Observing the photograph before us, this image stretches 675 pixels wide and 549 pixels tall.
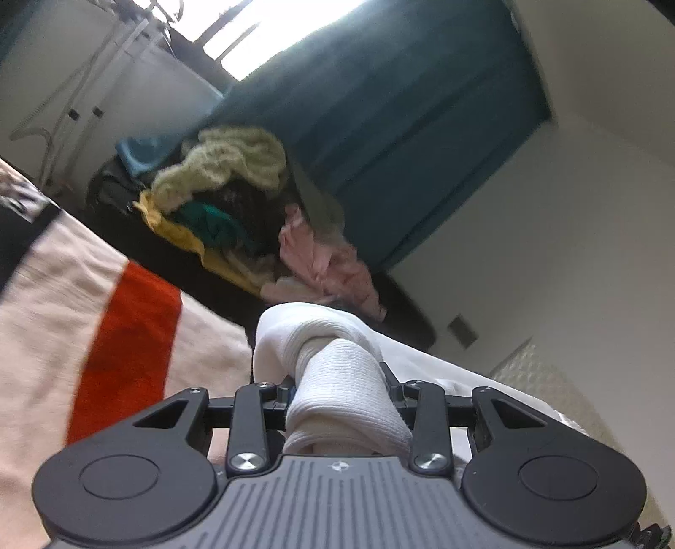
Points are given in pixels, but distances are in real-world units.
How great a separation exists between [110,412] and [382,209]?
5.495 feet

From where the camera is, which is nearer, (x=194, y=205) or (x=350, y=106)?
(x=194, y=205)

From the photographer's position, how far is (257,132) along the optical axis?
3.665ft

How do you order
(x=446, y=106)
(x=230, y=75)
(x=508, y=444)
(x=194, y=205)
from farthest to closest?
(x=446, y=106), (x=230, y=75), (x=194, y=205), (x=508, y=444)

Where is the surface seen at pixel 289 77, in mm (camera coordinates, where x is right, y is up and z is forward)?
(-219, 920, 1098)

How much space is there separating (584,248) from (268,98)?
1658mm

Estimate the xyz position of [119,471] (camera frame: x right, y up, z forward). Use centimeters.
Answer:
(-4.7, -3.8, 4.6)

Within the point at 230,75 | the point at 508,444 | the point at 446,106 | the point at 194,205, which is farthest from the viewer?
the point at 446,106

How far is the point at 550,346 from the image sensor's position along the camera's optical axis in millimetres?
1167

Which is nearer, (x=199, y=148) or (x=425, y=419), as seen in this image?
(x=425, y=419)

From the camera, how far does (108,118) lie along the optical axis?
35.06 inches

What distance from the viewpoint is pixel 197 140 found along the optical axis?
102.3 cm

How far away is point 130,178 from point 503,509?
3.966ft

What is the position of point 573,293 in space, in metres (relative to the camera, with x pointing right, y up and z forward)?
(1.101, 0.002, 1.191)

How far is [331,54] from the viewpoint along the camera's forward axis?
1.086 m

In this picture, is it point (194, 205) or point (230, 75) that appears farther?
point (230, 75)

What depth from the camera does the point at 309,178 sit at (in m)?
1.370

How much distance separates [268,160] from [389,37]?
2.807ft

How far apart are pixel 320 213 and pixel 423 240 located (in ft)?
2.855

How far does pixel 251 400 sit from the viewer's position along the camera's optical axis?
0.090 metres

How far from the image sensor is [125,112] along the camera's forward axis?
91.7 centimetres

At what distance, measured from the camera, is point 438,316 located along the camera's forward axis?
5.377 feet

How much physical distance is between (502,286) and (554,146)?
1114 mm
